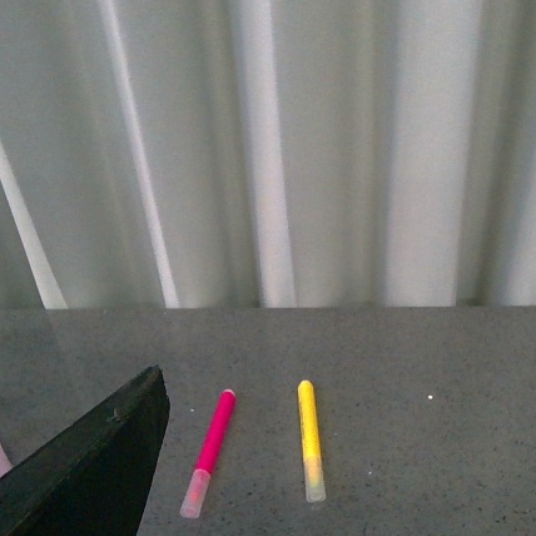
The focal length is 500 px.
If a robot correctly reported which side of the pink pen at [192, 504] the yellow marker at [309, 428] is on, what did it report, left or right?
Answer:
right
Splitting the picture with one vertical line so the yellow marker at [309, 428] and the pink pen at [192, 504] land on different sides, which side gets the yellow marker at [309, 428]: left or right?
Answer:
right
